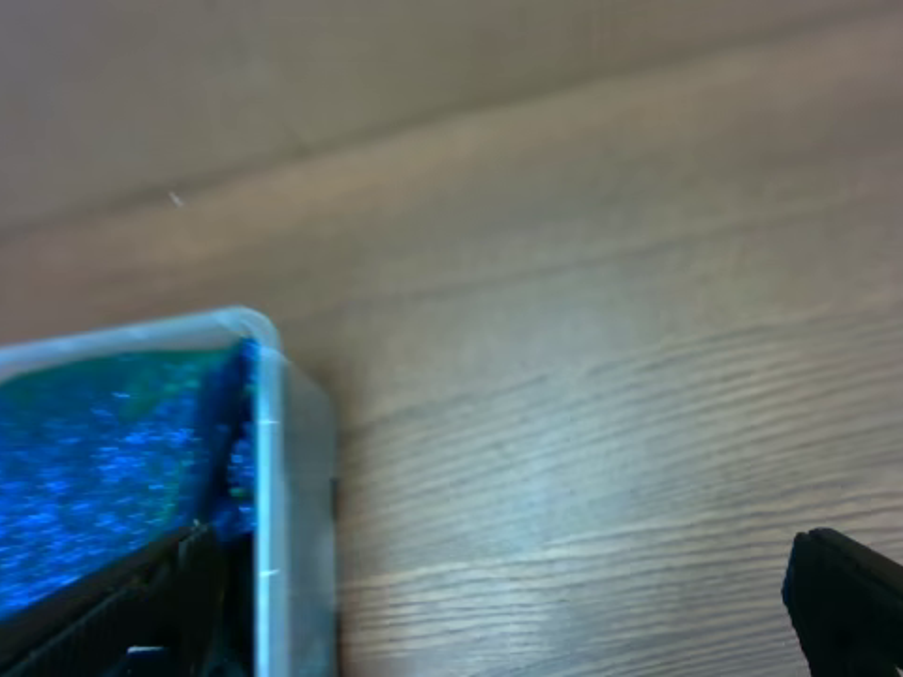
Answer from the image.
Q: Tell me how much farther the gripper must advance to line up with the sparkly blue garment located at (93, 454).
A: Around 21.0 centimeters forward.
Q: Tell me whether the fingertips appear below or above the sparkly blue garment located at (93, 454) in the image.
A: The fingertips appear below the sparkly blue garment located at (93, 454) in the image.
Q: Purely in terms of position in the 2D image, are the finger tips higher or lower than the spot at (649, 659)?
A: The finger tips are higher in the 2D image.
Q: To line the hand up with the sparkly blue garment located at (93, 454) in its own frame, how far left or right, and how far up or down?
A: The gripper should go 23.4 centimeters left and 13.2 centimeters down.
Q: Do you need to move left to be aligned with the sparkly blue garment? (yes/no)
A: yes
